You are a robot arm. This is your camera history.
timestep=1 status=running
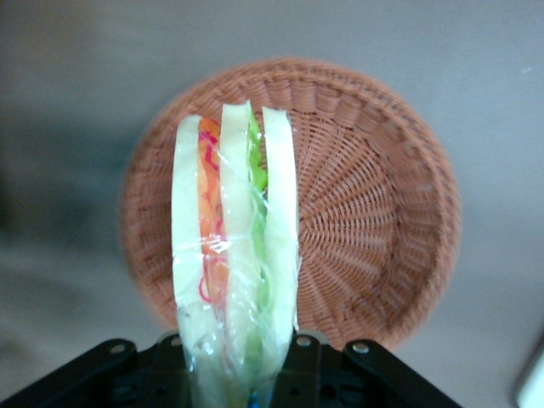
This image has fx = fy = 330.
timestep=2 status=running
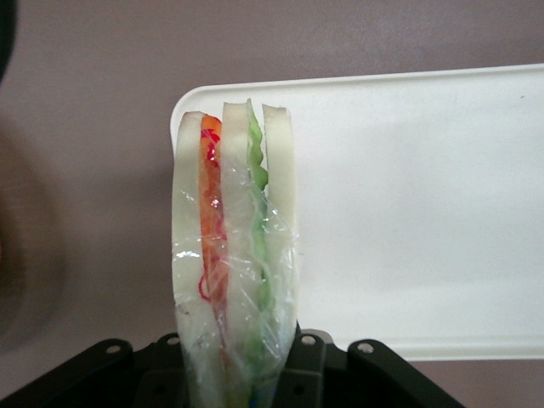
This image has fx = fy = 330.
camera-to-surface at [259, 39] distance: 259 millimeters
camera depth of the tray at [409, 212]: 289 millimeters
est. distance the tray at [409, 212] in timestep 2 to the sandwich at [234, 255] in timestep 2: 225 millimeters
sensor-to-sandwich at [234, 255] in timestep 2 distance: 107 millimeters
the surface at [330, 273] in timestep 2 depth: 309 millimeters
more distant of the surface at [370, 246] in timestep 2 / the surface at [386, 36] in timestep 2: the surface at [370, 246] in timestep 2
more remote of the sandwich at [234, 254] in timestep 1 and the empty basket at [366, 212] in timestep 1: the empty basket
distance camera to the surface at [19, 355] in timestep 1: 397 millimeters
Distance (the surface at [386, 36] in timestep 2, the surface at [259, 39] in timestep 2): 98 millimeters
